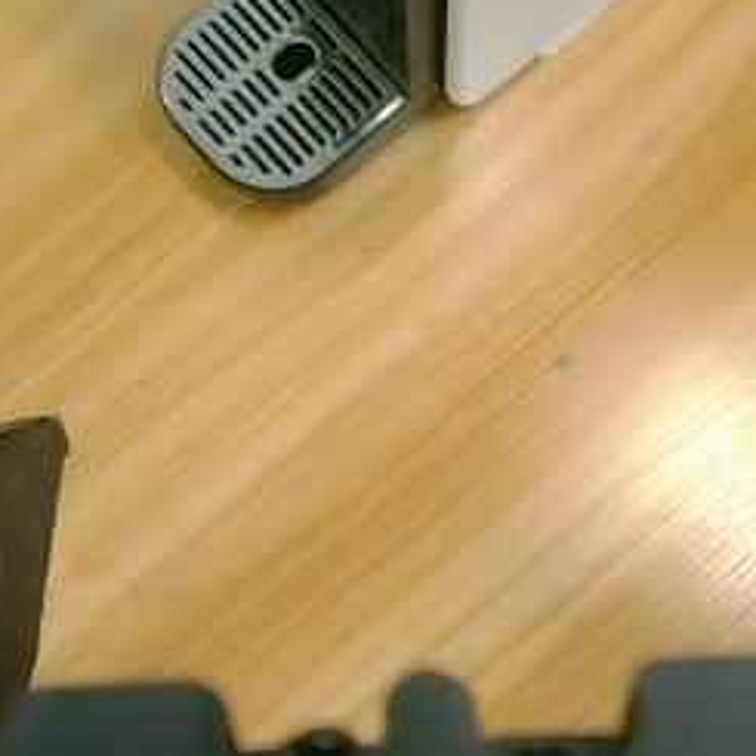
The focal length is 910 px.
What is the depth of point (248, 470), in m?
0.371
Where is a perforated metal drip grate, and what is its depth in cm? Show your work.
Location: (266, 81)
Opposite edges: (199, 15), (341, 164)
Size in the image = √((341 − 199)² + (164 − 15)²) = 206 px
Real size ≈ 8.4 cm
Distance = focal length × real size / size in the image = 910 × 8.4 / 206 = 37.1 cm
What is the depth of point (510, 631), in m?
0.363
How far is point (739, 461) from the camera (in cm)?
37.0
